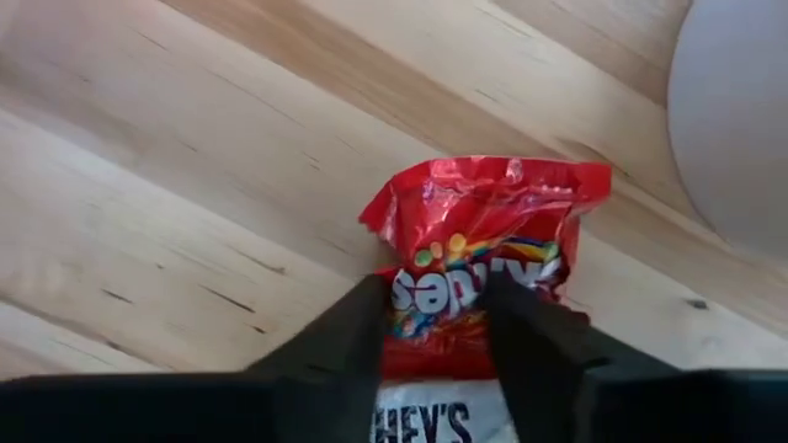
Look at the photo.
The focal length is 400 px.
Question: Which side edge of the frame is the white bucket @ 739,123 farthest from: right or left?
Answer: left

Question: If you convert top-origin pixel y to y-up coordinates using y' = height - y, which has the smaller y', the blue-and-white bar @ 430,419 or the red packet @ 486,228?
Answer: the blue-and-white bar

